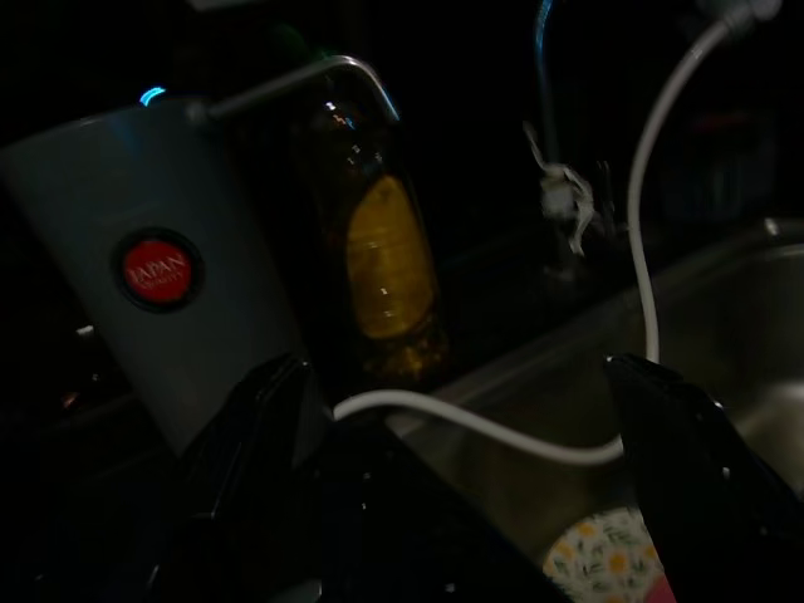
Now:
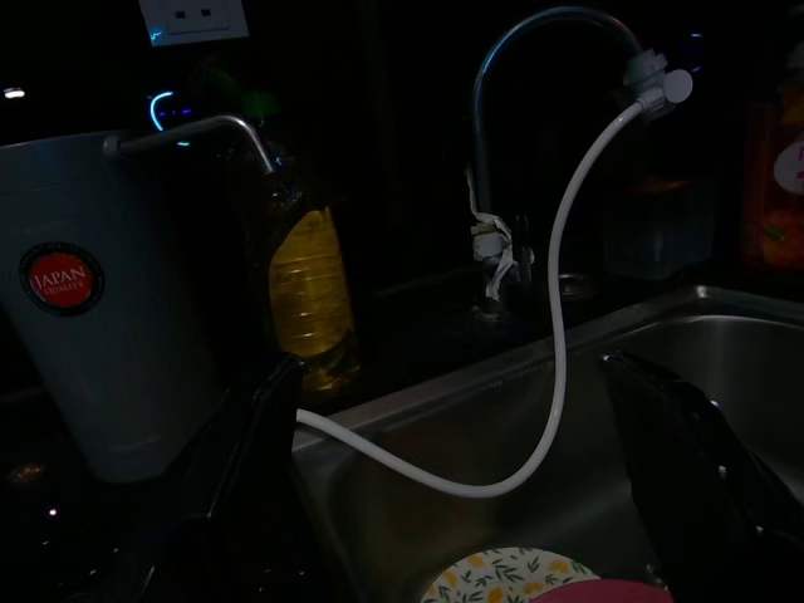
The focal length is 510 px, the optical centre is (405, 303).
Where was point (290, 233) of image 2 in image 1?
[365, 203]
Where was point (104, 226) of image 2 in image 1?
[196, 206]
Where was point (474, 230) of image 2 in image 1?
[543, 184]
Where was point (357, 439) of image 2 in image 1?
[465, 414]
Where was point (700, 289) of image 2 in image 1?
[768, 222]
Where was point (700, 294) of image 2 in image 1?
[769, 227]
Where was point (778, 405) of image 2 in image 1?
out of view
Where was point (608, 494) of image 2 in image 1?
hidden
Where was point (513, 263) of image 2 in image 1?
[594, 213]
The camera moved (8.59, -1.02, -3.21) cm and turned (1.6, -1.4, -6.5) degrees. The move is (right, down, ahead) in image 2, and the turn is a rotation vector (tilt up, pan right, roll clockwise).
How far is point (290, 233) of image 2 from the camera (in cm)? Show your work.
Same point in image 1: (365, 203)
Lens distortion: small
Corrected for the turn = (365, 203) rotated by (-1.6, 1.4, 6.5) degrees = (388, 215)
Shift in x = 388 - 290 = 98 px
Pixels from centre = 388 - 405 = -17 px
Depth = (focal length × move right - pixels from centre × move ahead) / shift = (510 × 8.59 - (-17) × (-3.21)) / 98 = (4380.9 - 54.57) / 98 = 4326.33 / 98 = 44.1 cm
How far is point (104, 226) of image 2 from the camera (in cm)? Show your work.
Same point in image 1: (196, 206)
Lens distortion: small
Corrected for the turn = (196, 206) rotated by (-1.6, 1.4, 6.5) degrees = (223, 200)
Shift in x = 223 - 104 = 119 px
Pixels from centre = 223 - 405 = -182 px
Depth = (focal length × move right - pixels from centre × move ahead) / shift = (510 × 8.59 - (-182) × (-3.21)) / 119 = (4380.9 - 584.22) / 119 = 3796.68 / 119 = 31.9 cm
